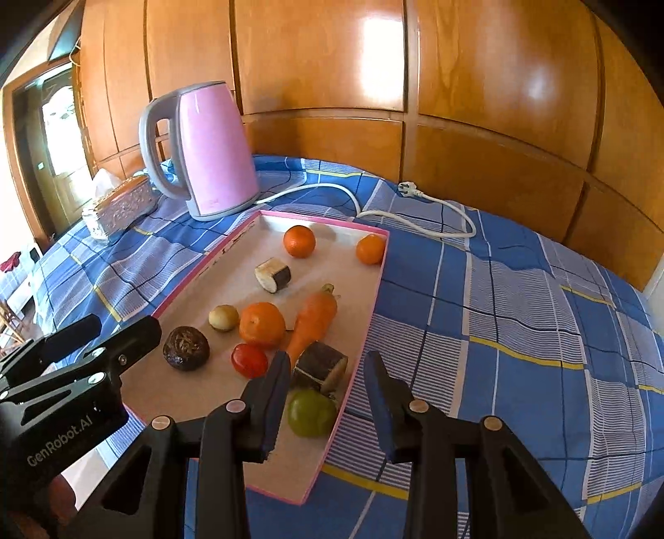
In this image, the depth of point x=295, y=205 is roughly 38.8 cm.
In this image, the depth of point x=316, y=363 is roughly 17.0 cm.
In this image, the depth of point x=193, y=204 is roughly 37.9 cm.
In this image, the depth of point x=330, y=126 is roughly 43.4 cm.
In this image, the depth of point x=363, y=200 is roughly 42.4 cm.
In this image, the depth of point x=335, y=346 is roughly 21.7 cm.
